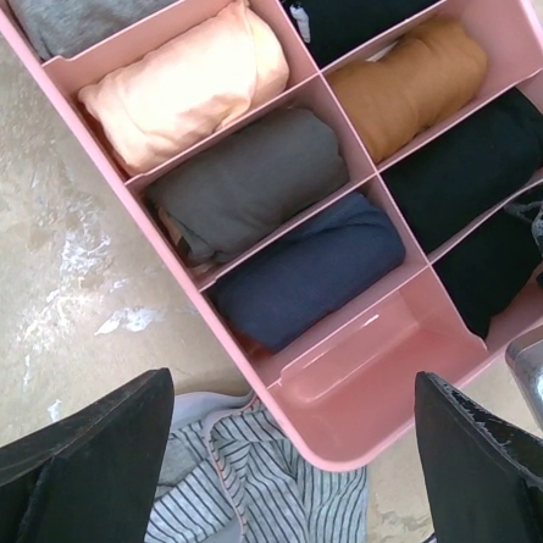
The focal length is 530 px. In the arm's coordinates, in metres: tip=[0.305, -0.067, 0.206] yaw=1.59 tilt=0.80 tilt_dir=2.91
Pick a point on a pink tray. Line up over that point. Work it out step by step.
Pink tray: at (331, 384)
Going straight down, the gripper lands at: (237, 320)
Offset right in the image ≈ 0.070 m
Offset up in the image ≈ -0.052 m
Image right, in the arm's axes = (cos(yaw), sin(yaw)) = (cos(1.59), sin(1.59)) = (-0.019, 1.000)
Image up, in the arm's axes = (-sin(yaw), cos(yaw)) = (-1.000, -0.019)
Move = offset right × image right + offset up × image up = 0.070 × (-0.019, 1.000) + (-0.052) × (-1.000, -0.019) = (0.051, 0.071) m
New position = tip + move = (0.305, -0.067) + (0.051, 0.071) = (0.356, 0.004) m
Distance to move = √(0.051² + 0.071²) = 0.087 m
Lined up before the move (within 0.02 m)? 0.087 ≥ 0.02, so no
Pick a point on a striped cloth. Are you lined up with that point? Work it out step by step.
Striped cloth: at (240, 486)
Going straight down, the gripper lands at: (237, 320)
Offset right in the image ≈ 0.007 m
Offset up in the image ≈ -0.115 m
Image right, in the arm's axes = (cos(yaw), sin(yaw)) = (cos(1.59), sin(1.59)) = (-0.019, 1.000)
Image up, in the arm's axes = (-sin(yaw), cos(yaw)) = (-1.000, -0.019)
Move = offset right × image right + offset up × image up = 0.007 × (-0.019, 1.000) + (-0.115) × (-1.000, -0.019) = (0.115, 0.009) m
New position = tip + move = (0.305, -0.067) + (0.115, 0.009) = (0.420, -0.058) m
Distance to move = √(0.115² + 0.009²) = 0.115 m
Lined up (within 0.02 m)? 0.115 ≥ 0.02, so no
